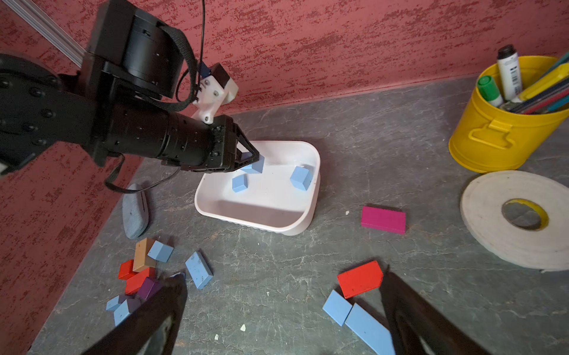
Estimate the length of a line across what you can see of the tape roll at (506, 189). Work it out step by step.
Physical size ≈ 12.1 cm
Opposite edges: (514, 170), (514, 263)
Size in pixels = 263 - 170 = 93 px
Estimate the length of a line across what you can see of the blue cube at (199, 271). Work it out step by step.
Physical size ≈ 6.1 cm
Opposite edges: (190, 256), (206, 284)
Size in pixels = sqrt((206 - 190)^2 + (284 - 256)^2) = 32 px
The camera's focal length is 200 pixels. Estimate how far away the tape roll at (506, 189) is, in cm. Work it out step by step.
Depth = focal length * physical size / size in pixels = 200 * 12.1 / 93 = 26.0 cm
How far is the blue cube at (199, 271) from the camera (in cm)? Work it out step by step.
Depth = focal length * physical size / size in pixels = 200 * 6.1 / 32 = 38.1 cm
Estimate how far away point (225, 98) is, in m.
0.295
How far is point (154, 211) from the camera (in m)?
0.522
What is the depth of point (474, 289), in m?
0.245
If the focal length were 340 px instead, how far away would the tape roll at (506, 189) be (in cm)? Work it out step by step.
Depth = focal length * physical size / size in pixels = 340 * 12.1 / 93 = 44.2 cm
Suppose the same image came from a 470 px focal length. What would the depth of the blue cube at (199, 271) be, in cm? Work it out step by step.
Depth = focal length * physical size / size in pixels = 470 * 6.1 / 32 = 89.6 cm
